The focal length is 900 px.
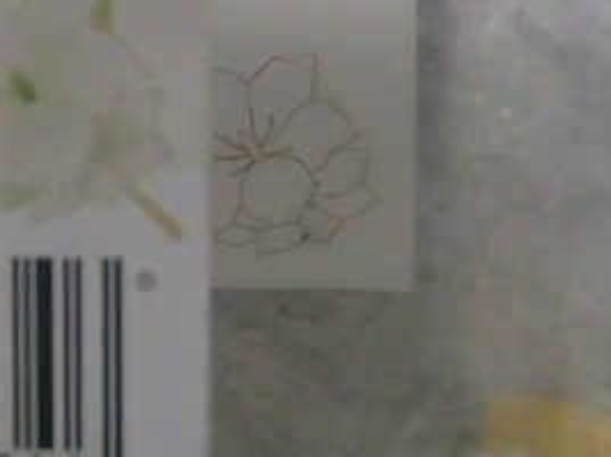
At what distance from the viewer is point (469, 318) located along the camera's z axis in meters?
0.10

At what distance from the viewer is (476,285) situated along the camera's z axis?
3.89 inches

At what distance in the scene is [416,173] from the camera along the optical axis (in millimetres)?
96

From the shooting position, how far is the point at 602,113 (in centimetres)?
9.8

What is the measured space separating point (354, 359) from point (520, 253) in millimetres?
20

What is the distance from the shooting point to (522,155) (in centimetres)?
9.7

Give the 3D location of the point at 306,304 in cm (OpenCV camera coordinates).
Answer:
(0.0, 0.8, 9.7)

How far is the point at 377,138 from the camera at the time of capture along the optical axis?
0.313 feet

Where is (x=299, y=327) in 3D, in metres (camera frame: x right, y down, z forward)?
(-0.001, 0.010, 0.097)

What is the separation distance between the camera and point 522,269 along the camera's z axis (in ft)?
0.33

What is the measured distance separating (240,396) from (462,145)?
35 millimetres

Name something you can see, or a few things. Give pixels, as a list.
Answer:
- clear white-labelled bottle (168, 132)

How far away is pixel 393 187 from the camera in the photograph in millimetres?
96

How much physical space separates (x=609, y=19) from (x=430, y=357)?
39mm
